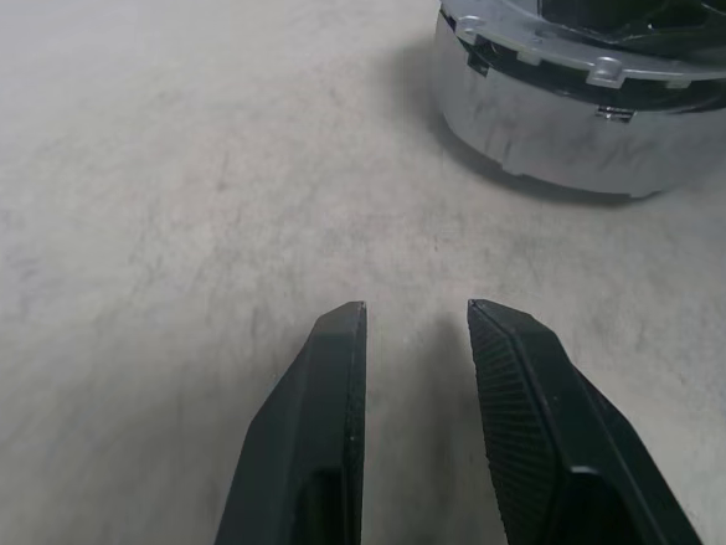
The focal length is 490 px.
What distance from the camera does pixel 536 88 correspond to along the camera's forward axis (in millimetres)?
107

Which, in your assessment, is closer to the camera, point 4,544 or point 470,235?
point 4,544

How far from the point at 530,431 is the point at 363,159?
107mm

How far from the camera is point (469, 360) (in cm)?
10.0

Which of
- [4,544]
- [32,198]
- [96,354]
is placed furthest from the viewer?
[32,198]

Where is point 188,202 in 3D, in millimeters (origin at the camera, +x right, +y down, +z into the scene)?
(-47, -19, 131)

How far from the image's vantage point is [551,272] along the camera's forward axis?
0.121m

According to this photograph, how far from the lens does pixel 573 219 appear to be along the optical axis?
5.03 inches

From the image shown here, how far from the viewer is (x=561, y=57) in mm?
100

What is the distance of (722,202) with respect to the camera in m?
0.135

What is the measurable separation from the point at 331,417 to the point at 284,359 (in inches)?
1.24

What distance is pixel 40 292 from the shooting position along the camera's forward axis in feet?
0.368

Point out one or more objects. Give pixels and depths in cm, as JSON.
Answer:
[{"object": "housing", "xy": [550, 135], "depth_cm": 11.4}]

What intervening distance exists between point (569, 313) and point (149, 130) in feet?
0.428

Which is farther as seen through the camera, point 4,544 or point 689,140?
point 689,140

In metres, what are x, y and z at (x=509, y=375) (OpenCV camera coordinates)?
(0.024, 0.017, 0.081)

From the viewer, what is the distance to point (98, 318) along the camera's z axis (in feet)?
0.355

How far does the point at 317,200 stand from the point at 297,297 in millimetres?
43
